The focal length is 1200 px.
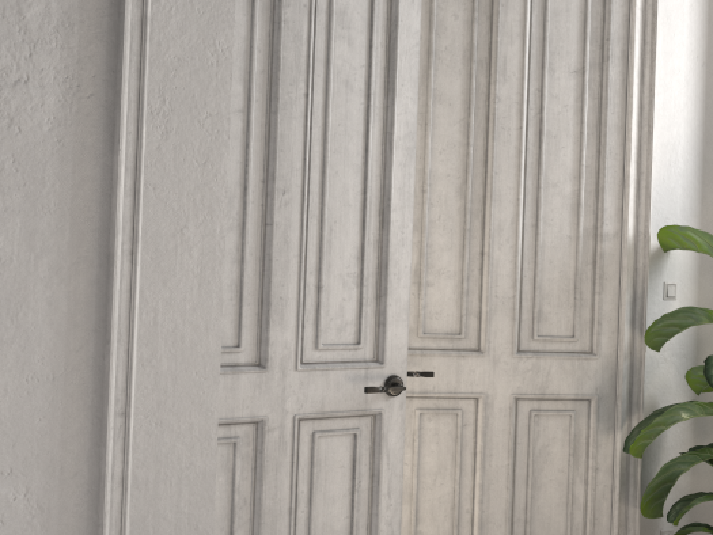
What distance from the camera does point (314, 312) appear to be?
4326mm

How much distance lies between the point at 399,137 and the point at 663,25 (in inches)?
57.7

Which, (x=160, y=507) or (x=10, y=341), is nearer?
(x=10, y=341)

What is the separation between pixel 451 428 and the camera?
5019mm

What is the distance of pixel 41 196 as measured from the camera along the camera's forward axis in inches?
147

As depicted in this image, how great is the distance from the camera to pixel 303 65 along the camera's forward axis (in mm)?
4225

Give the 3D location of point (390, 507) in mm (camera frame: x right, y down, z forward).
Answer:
(127, 889, 4521)

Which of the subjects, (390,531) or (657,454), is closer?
(390,531)

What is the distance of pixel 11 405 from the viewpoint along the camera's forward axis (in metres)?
3.72

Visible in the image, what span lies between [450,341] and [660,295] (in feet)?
3.18

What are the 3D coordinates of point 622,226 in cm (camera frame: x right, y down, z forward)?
(113, -18, 508)

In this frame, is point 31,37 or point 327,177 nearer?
point 31,37

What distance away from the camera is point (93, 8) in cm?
379

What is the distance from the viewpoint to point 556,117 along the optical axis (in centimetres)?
504

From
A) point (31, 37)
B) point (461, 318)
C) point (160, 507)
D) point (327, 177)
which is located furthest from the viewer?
point (461, 318)

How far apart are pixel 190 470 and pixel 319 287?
0.78 m

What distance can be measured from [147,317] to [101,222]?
347 millimetres

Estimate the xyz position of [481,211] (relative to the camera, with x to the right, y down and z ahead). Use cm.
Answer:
(52, -24, 500)

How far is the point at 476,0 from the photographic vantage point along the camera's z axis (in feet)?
16.3

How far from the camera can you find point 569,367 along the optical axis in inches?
200

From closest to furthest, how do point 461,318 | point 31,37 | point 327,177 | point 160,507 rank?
point 31,37
point 160,507
point 327,177
point 461,318

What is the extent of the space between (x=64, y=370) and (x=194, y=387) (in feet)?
1.49

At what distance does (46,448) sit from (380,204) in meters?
1.48
